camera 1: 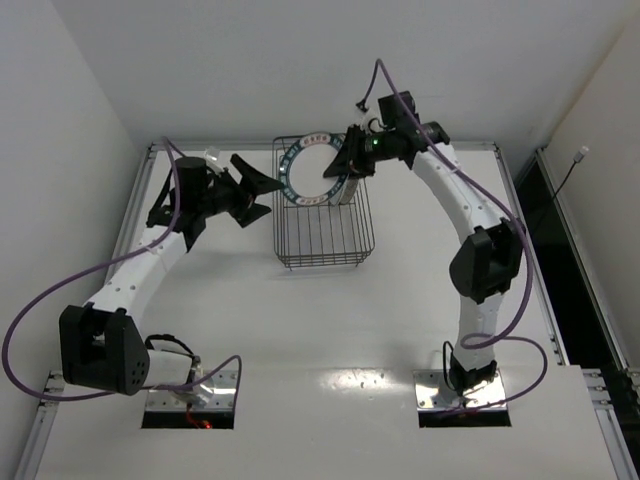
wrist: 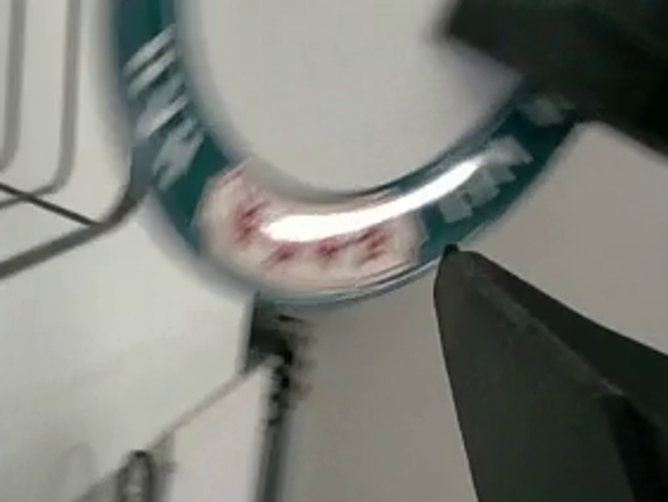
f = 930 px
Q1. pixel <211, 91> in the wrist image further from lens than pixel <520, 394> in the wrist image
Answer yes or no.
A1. Yes

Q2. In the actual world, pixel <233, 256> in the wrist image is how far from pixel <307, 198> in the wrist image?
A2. 0.027 m

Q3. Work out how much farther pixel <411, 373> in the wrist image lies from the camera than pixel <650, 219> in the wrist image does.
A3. 0.149 m

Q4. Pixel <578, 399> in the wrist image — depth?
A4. 0.092 m

